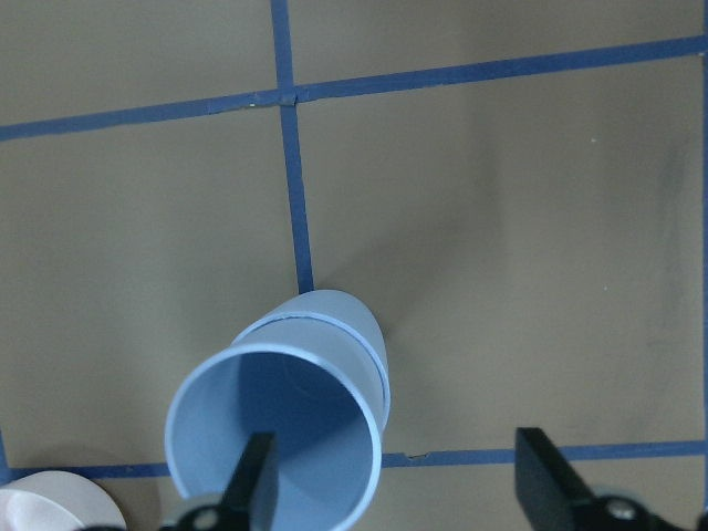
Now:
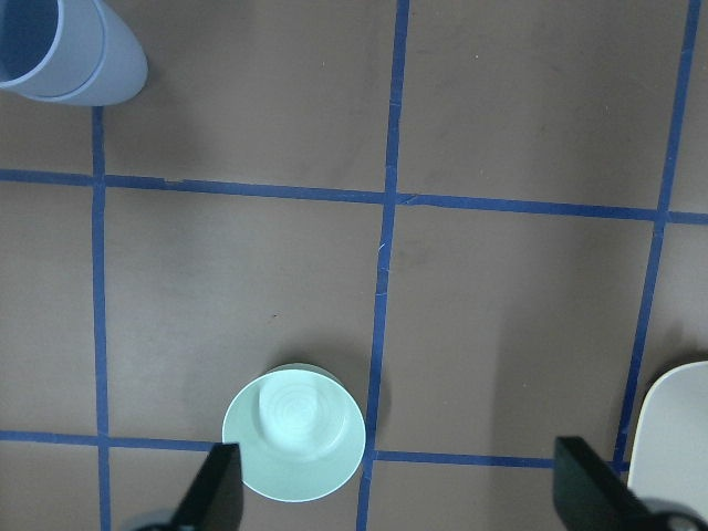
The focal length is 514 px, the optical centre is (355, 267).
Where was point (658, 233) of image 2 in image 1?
out of view
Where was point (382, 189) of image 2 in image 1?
[701, 436]
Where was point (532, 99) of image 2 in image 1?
out of view
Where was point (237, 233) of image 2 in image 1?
[505, 511]
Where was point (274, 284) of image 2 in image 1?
out of view
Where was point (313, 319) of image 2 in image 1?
out of view
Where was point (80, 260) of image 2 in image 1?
out of view
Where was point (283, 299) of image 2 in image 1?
out of view
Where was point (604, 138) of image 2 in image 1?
out of view
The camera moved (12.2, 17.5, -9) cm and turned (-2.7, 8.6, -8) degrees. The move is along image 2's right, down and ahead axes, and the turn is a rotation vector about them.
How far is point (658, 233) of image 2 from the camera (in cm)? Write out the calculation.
In image 1: out of view, so can't triangulate
Depth by eye ≈ 43.8 cm
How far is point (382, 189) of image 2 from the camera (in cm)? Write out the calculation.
In image 1: (701, 436)
Lens distortion: small
Without the rotation = (701, 436) rotated by (2.7, -8.6, 8) degrees = (573, 434)
Parallax in y = 434 − 189 = 245 px
Pixels from centre = 434 − 267 = 167 px
Depth = (focal length × move down − pixels from centre × move ahead) ÷ parallax = (514 × 17.5 − 167 × (-9)) ÷ 245 = (8995 − (-1503)) ÷ 245 = 10498 ÷ 245 = 42.8 cm
